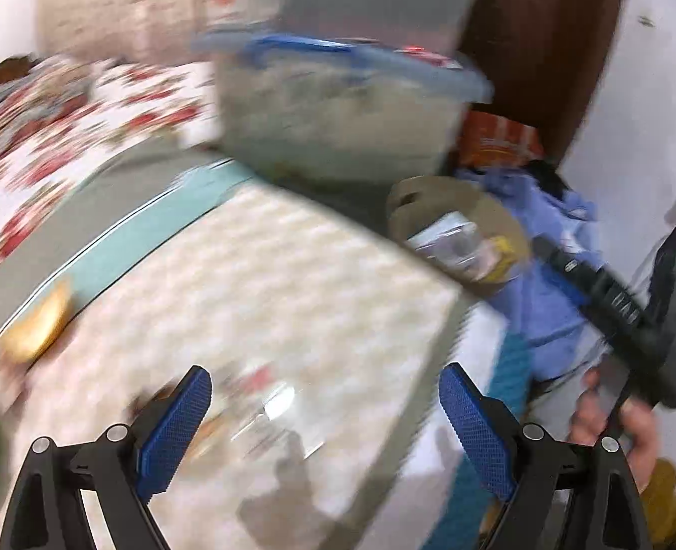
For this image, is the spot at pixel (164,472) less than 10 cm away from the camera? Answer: Yes.
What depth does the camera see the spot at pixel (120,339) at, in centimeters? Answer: Roughly 20.0 cm.
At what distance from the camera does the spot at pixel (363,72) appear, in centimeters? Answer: About 33.7 cm.
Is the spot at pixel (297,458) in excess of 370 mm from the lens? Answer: No.
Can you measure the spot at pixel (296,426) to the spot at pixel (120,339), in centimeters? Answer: They're about 15.7 cm apart.
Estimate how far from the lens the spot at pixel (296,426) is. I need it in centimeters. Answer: That's 18.5 cm.
